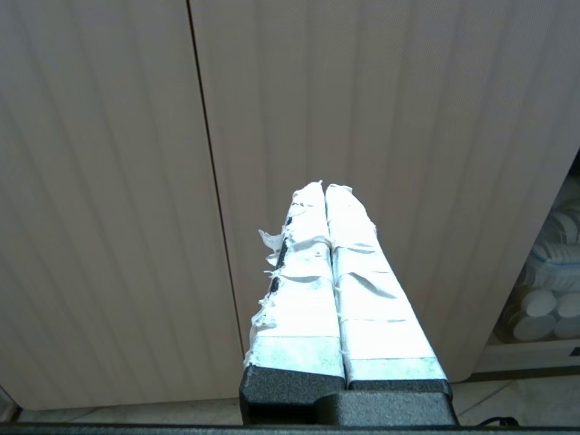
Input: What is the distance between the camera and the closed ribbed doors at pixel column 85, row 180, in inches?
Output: 16.7
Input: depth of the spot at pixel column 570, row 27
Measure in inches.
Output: 14.3
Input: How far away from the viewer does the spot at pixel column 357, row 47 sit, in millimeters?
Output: 360
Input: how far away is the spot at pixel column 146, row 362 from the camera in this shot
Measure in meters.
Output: 0.645
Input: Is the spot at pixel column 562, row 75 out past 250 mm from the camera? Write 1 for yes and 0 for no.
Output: 1
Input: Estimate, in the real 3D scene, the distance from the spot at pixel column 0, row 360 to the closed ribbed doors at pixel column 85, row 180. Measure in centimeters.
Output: 42.5
